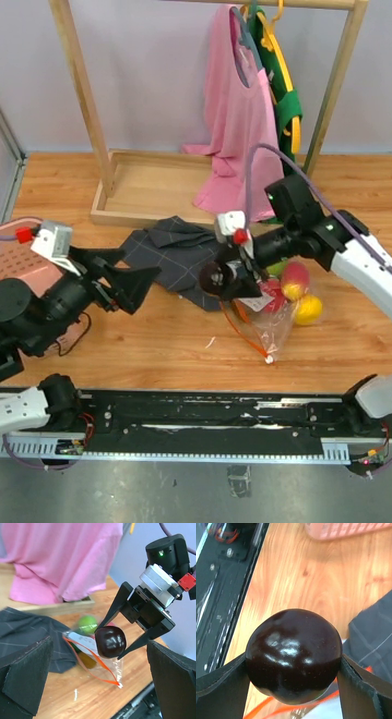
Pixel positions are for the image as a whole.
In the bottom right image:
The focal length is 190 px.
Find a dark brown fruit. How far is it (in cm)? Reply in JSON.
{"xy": [293, 655], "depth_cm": 10.7}
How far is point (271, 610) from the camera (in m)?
0.403
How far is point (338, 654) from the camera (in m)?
0.120
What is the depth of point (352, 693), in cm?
9.8
